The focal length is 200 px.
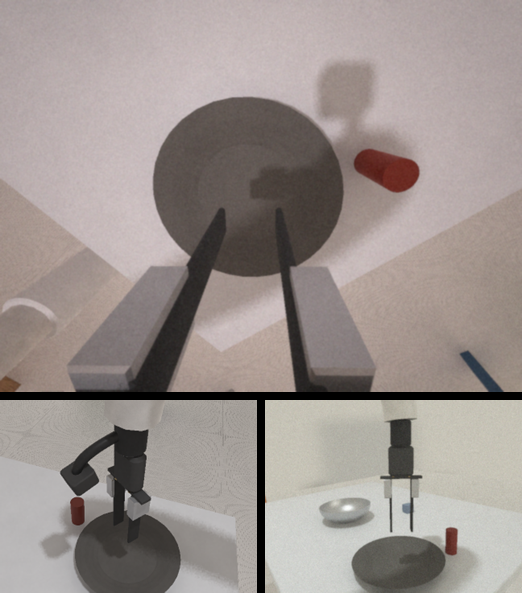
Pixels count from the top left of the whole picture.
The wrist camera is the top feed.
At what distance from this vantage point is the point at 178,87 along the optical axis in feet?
0.69

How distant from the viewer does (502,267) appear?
3.617ft

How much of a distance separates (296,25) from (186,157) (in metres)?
0.17

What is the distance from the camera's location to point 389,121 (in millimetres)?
212

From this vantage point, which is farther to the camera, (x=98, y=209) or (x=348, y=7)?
(x=98, y=209)

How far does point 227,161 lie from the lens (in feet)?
0.76

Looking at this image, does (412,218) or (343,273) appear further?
(343,273)

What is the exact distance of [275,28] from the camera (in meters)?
0.19

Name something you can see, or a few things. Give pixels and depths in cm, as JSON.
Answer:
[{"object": "cylinder", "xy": [387, 170], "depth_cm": 16.8}, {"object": "plate", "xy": [248, 181], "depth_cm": 23.8}]

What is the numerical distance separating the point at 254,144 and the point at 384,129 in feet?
0.46

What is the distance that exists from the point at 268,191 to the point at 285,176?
27 mm

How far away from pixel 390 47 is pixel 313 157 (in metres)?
0.12

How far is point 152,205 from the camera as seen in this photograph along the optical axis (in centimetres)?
26.0

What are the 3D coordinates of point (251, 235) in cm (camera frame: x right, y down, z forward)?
(-1.3, 5.2, 26.4)

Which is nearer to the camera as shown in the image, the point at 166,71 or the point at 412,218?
the point at 166,71

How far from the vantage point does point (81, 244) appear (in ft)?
3.84

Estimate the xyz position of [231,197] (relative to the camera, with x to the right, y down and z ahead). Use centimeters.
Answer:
(-3.6, 0.2, 24.6)

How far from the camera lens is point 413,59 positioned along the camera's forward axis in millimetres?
193
